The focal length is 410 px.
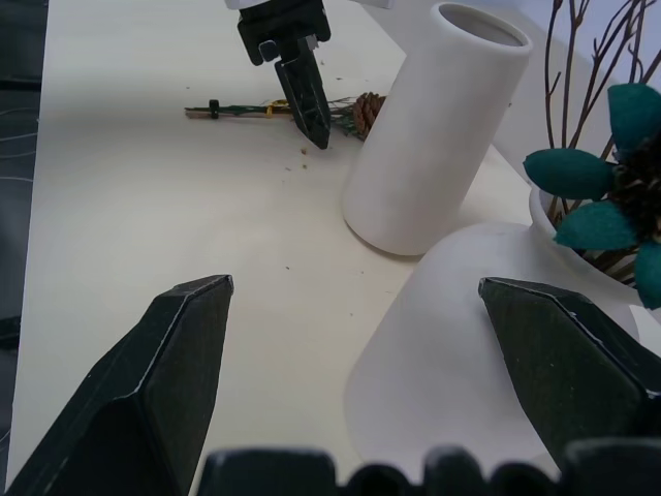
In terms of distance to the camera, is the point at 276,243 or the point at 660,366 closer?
the point at 660,366

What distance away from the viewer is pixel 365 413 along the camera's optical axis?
182 mm

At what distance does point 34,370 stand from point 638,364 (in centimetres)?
21.8

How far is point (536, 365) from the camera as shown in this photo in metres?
0.080

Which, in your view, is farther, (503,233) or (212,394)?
(503,233)

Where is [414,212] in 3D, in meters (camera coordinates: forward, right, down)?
(0.260, 0.057, -0.023)

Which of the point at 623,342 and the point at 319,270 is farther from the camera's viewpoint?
the point at 319,270

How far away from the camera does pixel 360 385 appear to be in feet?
0.614

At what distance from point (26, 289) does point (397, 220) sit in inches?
8.34

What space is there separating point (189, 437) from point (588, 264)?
0.098 meters

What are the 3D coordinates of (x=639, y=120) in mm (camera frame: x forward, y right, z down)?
(82, 64, -26)

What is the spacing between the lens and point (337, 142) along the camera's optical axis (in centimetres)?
36.4

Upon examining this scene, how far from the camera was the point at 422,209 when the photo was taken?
0.849 ft

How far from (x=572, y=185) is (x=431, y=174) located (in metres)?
0.158

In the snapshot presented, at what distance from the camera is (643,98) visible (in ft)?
0.265

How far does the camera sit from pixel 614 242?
7.9cm

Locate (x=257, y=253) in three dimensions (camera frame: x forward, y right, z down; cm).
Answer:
(25.6, -4.2, 0.4)

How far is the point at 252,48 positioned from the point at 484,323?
0.844ft

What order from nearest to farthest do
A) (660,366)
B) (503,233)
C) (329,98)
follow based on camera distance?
(660,366)
(503,233)
(329,98)

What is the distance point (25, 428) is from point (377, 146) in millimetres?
225

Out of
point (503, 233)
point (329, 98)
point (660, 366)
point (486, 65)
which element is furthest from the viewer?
point (329, 98)

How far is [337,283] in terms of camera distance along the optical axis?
0.255m

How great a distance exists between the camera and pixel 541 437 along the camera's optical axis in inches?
3.06
